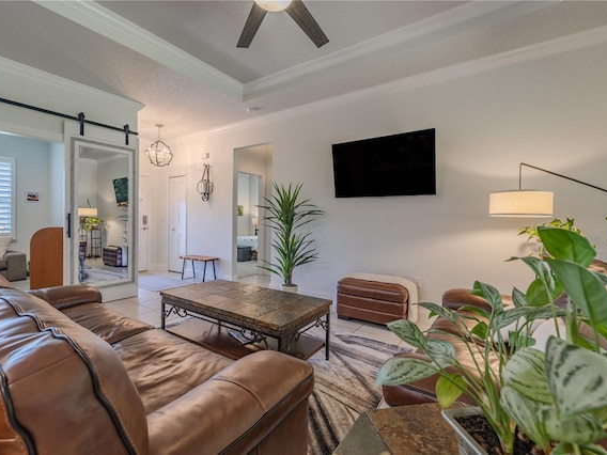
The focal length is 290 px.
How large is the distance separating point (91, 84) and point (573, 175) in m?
5.41

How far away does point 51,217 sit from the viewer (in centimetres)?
579

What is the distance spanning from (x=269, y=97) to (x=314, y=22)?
1851 millimetres

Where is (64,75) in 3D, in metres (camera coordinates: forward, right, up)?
(3.31, -2.80, 1.78)

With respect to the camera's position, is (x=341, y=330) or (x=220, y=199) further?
(x=220, y=199)

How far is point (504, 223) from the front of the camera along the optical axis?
3100 millimetres

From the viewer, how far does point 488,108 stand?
10.4 feet

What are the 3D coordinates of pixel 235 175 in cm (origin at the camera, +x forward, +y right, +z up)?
(530, -126, 95)

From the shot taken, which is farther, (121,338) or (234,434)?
(121,338)

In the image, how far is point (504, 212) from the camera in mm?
2549

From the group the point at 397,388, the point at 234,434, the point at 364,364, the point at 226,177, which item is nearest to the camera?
the point at 234,434

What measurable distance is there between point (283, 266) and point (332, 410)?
2381 mm

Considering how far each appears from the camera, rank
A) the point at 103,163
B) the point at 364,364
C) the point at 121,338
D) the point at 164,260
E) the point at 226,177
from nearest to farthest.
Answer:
the point at 121,338 → the point at 364,364 → the point at 103,163 → the point at 226,177 → the point at 164,260

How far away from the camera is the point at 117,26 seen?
269 cm

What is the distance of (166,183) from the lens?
20.6 ft

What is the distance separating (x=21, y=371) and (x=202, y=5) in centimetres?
304

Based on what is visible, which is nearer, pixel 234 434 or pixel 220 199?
pixel 234 434

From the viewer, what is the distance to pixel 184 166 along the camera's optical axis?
19.4ft

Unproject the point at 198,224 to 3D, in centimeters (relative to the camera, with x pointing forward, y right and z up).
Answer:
(578, -213, 5)

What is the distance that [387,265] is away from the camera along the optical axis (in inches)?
148

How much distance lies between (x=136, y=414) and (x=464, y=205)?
11.4 feet

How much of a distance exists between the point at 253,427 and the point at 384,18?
130 inches

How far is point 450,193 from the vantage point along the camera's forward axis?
338 cm
